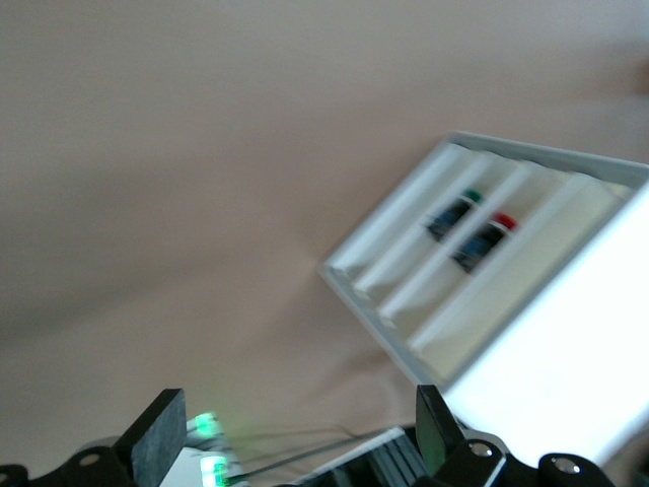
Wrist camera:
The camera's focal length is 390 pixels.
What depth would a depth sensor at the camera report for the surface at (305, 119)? About 49.4 cm.
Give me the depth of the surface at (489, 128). About 60.4 cm.
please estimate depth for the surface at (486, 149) About 50.3 cm.
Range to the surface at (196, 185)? About 47.7 cm.
